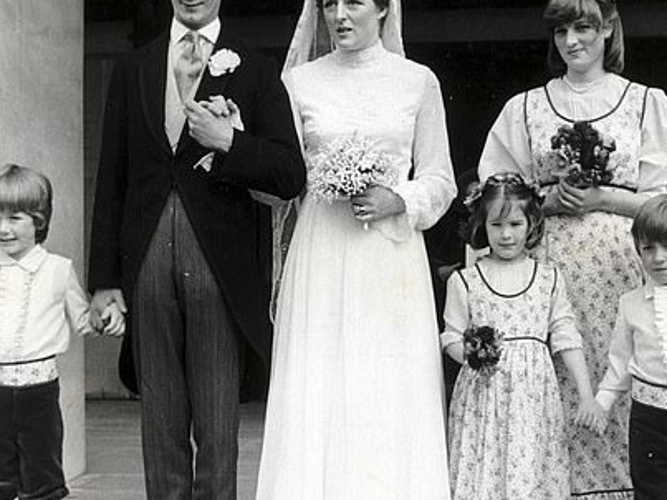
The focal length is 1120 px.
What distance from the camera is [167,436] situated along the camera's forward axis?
3663 mm

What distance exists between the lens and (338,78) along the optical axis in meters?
3.69

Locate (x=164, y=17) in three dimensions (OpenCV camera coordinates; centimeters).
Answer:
(-163, -224, 1086)

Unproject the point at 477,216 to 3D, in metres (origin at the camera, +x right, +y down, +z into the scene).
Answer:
(0.48, -0.11, 3.76)

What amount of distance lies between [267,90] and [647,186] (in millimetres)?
1395

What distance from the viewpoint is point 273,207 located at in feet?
12.7

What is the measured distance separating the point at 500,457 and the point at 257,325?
0.89 m

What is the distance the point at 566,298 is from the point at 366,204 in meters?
0.81

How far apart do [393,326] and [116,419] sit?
21.0ft

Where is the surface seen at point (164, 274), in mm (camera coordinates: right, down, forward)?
(-542, 77, 3593)

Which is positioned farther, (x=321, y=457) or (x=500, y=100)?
(x=500, y=100)

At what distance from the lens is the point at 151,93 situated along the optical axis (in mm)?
3663

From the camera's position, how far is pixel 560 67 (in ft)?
13.8

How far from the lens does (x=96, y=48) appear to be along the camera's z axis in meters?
11.0

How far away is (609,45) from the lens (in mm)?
4068

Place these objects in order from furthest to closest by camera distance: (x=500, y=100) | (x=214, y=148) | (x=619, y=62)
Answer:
(x=500, y=100) → (x=619, y=62) → (x=214, y=148)

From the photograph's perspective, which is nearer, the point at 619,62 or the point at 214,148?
the point at 214,148

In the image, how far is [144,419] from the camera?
367 cm

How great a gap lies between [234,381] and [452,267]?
0.92 meters

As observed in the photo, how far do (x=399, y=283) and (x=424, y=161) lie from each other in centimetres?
43

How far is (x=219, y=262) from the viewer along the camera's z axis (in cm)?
357

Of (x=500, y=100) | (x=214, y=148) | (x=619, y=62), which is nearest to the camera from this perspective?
(x=214, y=148)

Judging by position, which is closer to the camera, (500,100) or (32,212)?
(32,212)
